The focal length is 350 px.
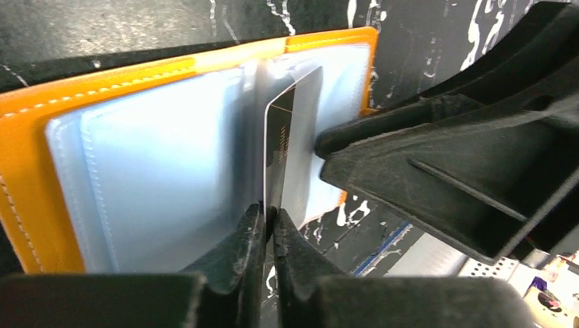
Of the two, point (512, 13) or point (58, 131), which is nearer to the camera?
point (58, 131)

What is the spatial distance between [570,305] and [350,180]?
130.31 inches

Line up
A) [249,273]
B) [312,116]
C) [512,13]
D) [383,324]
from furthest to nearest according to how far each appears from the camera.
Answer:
[512,13], [312,116], [249,273], [383,324]

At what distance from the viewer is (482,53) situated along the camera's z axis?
295mm

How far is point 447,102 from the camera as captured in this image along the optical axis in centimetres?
16.0

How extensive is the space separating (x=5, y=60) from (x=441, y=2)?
217 millimetres

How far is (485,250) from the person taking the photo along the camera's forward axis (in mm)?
147

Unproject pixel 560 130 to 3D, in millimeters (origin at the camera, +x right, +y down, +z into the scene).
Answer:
(97, -12, 128)

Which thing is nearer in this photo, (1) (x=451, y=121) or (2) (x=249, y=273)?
(2) (x=249, y=273)

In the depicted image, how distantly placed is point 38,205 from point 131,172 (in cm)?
2.5

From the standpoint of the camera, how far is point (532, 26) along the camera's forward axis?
159mm

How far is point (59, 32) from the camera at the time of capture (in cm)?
8.1

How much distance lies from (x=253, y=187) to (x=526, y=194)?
0.353 ft

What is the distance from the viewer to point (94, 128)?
0.089 meters

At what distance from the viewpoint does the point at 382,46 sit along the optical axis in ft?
0.601

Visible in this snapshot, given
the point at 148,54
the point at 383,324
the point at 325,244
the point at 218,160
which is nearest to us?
the point at 383,324

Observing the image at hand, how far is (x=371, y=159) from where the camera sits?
0.463ft

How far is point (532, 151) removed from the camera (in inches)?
5.37

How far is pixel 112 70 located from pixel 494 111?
0.428 feet

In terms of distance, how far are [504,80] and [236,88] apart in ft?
0.414

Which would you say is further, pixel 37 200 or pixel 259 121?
pixel 259 121

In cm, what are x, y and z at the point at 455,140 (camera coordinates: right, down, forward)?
(6.4, -0.9, 13.6)

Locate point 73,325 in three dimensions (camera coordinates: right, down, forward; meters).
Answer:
(-0.019, 0.014, 0.029)
